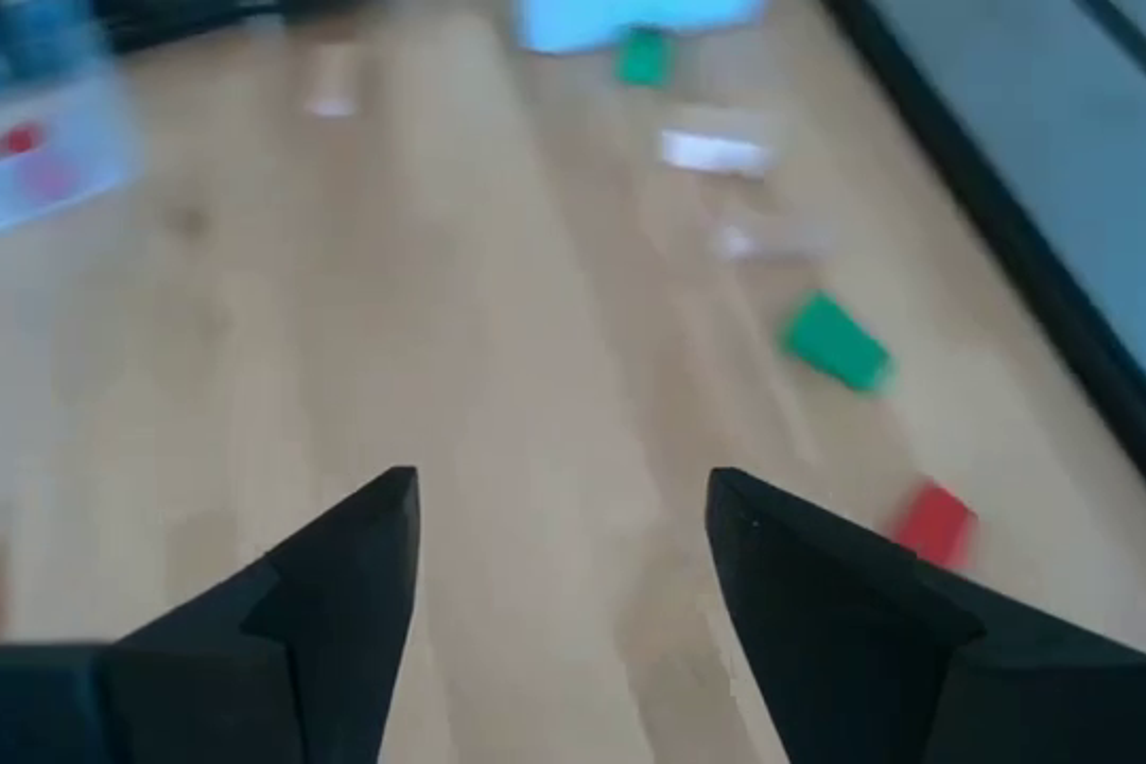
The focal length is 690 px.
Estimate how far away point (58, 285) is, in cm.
48.5
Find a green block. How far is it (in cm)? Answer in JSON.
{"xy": [824, 338], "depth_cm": 39.4}
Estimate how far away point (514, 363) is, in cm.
42.6
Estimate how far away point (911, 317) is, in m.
0.413
